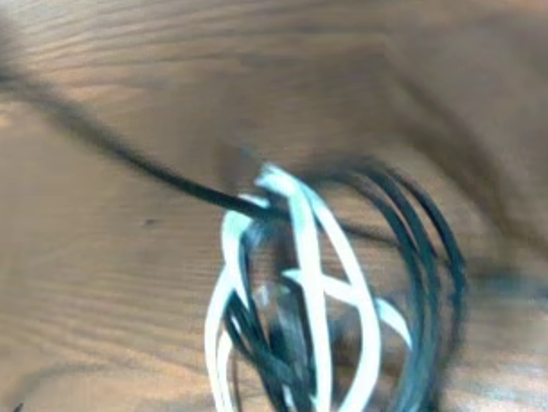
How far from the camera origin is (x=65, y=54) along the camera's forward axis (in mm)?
468

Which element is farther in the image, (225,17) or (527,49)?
(225,17)

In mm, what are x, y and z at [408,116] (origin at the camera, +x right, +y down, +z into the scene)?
(64, -43, 279)

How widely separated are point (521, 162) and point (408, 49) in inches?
3.24

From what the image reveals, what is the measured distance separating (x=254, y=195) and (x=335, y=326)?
0.087 meters

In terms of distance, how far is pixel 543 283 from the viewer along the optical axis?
0.227 metres

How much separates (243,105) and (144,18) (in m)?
0.132

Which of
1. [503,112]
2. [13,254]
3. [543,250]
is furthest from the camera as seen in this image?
[13,254]

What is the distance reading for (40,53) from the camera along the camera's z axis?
0.491 meters

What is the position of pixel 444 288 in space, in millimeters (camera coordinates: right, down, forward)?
(73, 35, 249)

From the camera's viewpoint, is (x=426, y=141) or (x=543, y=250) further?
(x=426, y=141)

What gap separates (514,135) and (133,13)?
0.295 metres

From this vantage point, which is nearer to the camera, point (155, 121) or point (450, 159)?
point (450, 159)

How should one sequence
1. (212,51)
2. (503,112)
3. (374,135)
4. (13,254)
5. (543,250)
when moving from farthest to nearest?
(13,254) → (212,51) → (374,135) → (503,112) → (543,250)

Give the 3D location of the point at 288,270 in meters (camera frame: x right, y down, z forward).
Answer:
(0.007, 0.033, 0.295)

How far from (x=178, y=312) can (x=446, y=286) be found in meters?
0.153

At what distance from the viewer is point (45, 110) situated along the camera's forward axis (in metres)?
0.464

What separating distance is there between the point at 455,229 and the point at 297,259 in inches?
3.16

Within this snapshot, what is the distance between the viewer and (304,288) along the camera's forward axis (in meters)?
0.287

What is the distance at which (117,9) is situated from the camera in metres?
0.441

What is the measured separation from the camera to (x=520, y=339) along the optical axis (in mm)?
227

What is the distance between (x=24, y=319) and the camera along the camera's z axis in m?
0.411

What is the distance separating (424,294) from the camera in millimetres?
253
